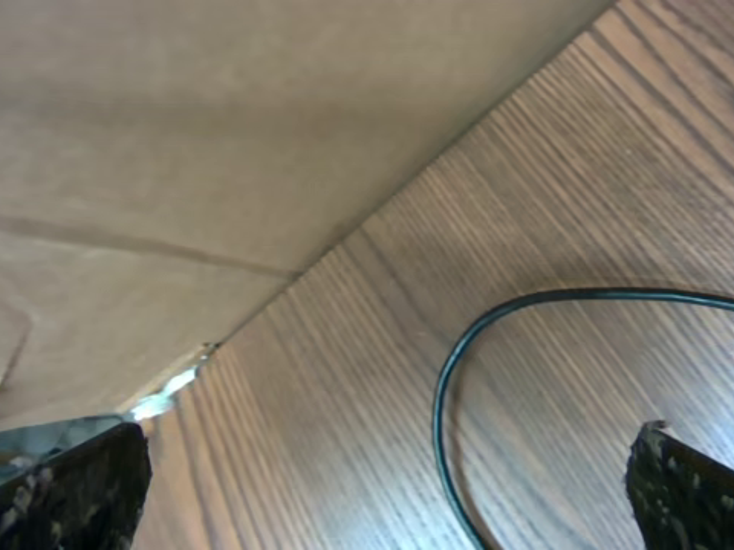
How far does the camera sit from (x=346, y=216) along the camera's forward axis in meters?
0.253

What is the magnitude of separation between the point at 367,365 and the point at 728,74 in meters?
0.208

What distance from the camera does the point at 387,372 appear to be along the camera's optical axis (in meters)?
0.257

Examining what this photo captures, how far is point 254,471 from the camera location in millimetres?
292

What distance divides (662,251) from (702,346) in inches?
1.62

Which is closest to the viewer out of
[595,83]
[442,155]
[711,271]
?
[711,271]

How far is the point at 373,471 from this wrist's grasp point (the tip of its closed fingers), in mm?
174

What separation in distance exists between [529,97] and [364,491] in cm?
21.4

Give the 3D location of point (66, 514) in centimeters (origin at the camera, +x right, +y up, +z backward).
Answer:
(-4.4, -3.5, -7.5)

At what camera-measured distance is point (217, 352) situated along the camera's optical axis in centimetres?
31.2

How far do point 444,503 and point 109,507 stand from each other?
0.186 meters

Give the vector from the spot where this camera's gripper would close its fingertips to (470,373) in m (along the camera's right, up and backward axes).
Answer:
(0.046, -0.013, -0.141)

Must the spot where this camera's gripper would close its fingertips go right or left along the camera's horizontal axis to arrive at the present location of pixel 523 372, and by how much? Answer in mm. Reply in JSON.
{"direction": "right", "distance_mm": 68}

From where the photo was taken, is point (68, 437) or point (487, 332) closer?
point (487, 332)

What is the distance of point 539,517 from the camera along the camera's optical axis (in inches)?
8.50

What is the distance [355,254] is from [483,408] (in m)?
0.104

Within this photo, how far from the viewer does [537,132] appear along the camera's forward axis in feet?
0.756

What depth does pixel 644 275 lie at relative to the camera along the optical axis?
0.204 meters

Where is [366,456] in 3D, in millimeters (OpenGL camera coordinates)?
(0, -94, -258)

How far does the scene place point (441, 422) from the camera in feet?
0.789

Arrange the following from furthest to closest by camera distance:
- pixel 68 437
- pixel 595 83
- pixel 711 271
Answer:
pixel 68 437
pixel 595 83
pixel 711 271

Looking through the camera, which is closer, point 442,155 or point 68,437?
point 442,155

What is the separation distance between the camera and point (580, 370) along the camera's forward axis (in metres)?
0.213

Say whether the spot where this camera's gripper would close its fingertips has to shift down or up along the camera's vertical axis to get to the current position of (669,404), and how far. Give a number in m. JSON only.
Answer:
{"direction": "down", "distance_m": 0.019}

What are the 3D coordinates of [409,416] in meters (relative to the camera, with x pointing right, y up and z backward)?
(0.021, -0.071, -0.249)

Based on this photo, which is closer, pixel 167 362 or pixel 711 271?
pixel 711 271

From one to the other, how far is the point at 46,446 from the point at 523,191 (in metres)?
0.322
